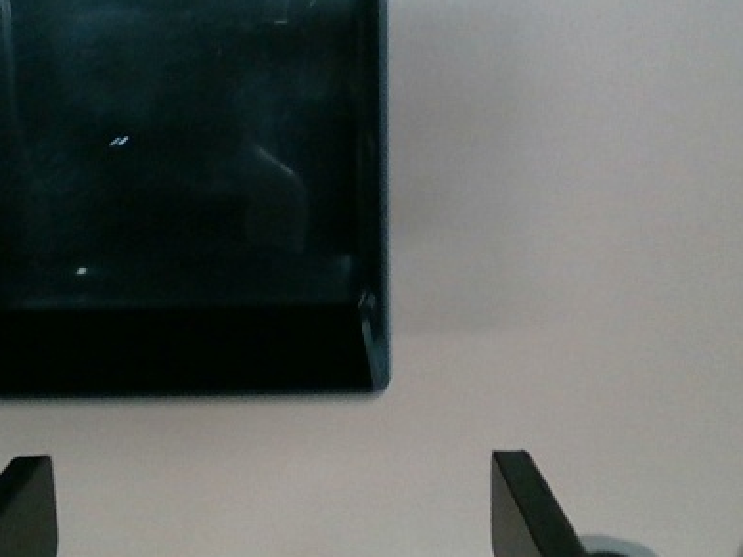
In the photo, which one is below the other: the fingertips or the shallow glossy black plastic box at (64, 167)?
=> The fingertips.
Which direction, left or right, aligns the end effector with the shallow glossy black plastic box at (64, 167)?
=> Left.
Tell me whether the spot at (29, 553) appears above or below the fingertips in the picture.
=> Below.
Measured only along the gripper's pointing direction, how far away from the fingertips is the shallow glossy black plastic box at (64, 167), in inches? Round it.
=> 12 in.
